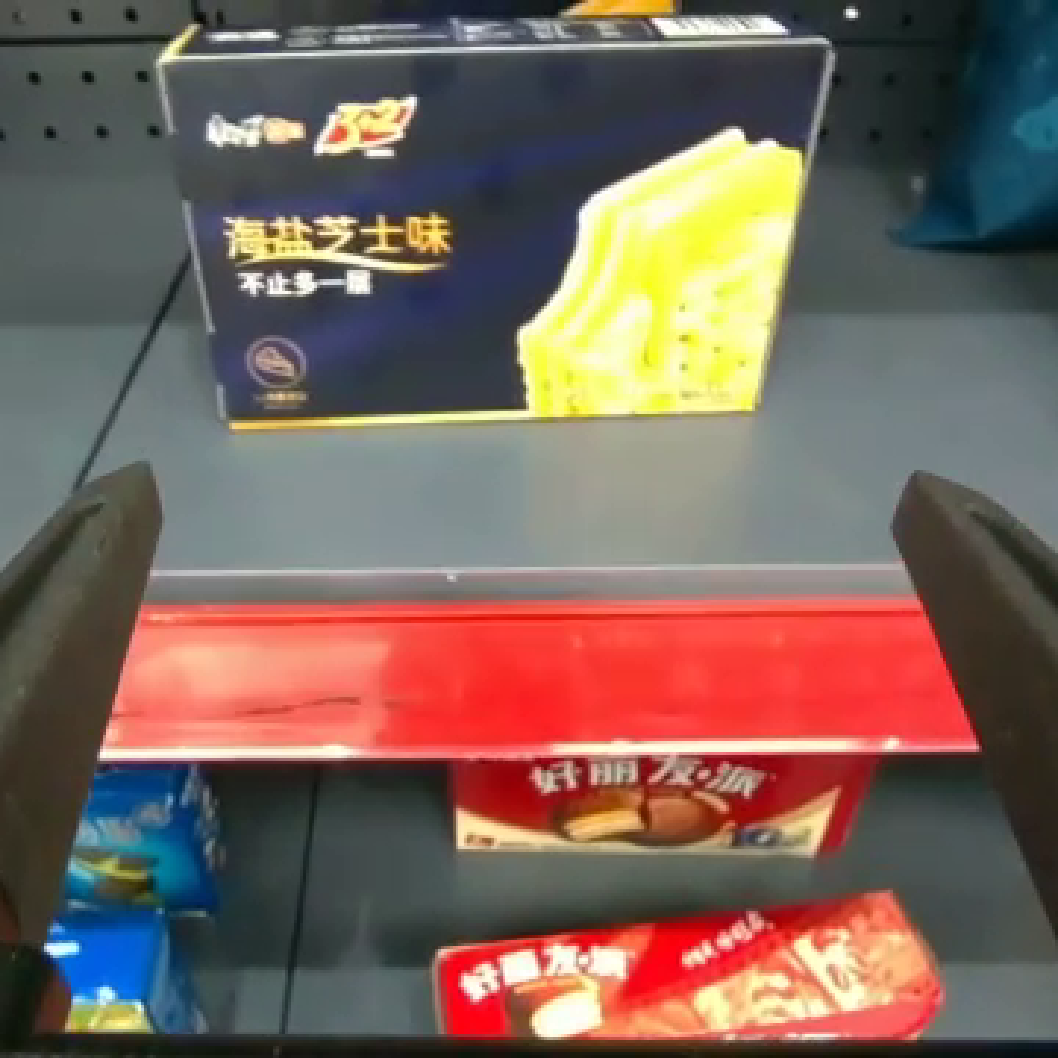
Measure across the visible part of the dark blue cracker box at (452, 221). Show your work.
Real span ≈ 18.7 cm
Opposite edges: (185, 230), (799, 211)
Span in pixels = √((799 − 185)² + (230 − 211)²) = 614 px
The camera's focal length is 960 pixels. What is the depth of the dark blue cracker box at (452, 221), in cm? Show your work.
Distance = focal length × real span ÷ span in pixels = 960 × 18.7 ÷ 614 = 29.2 cm
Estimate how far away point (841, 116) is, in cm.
49.4
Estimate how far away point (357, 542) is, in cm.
27.4
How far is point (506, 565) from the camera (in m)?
0.265
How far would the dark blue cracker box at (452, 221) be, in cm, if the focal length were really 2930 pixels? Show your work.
Distance = focal length × real span ÷ span in pixels = 2930 × 18.7 ÷ 614 = 89.2 cm
